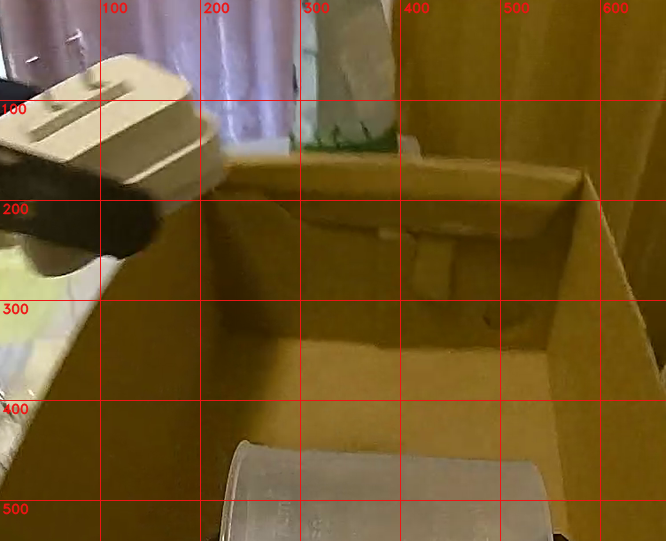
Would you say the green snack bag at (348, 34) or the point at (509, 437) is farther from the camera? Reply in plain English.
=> The green snack bag at (348, 34) is farther.
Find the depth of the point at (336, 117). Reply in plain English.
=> About 45.5 cm.
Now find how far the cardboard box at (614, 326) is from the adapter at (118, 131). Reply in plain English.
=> 20.8 cm
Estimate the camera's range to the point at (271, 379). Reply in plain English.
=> 39.0 cm, roughly.
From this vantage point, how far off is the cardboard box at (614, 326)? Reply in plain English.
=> Close to 26.0 cm.
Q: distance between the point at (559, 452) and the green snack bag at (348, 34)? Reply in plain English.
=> About 29.9 cm, straight-line.
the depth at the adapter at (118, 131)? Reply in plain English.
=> Roughly 15.7 cm.
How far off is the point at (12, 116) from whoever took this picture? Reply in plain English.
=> Its depth is about 17.0 cm.
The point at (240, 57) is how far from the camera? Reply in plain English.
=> About 145.2 cm.
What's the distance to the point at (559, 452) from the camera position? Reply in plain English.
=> That's 33.7 cm.
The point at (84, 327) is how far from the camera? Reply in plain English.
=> It's 23.9 cm away.
